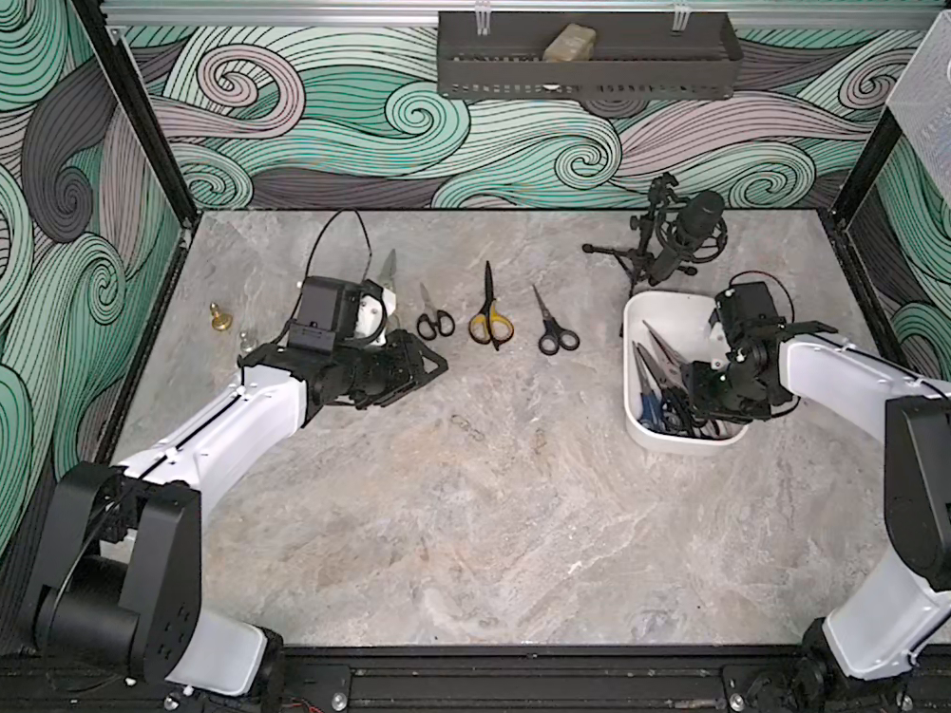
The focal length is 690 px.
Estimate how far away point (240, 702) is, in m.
0.63
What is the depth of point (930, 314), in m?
1.05
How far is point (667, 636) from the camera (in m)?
0.80
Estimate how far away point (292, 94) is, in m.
1.10
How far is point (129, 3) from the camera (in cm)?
97.0
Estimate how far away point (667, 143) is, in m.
1.18
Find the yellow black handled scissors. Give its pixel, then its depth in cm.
(489, 323), 107.0 cm
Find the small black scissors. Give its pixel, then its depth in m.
(430, 322), 1.087 m
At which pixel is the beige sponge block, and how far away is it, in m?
(573, 43), 0.927 m
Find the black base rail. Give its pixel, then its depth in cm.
(865, 693), 64.8 cm
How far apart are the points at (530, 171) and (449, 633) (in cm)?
73.7
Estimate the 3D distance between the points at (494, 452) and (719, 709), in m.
0.39
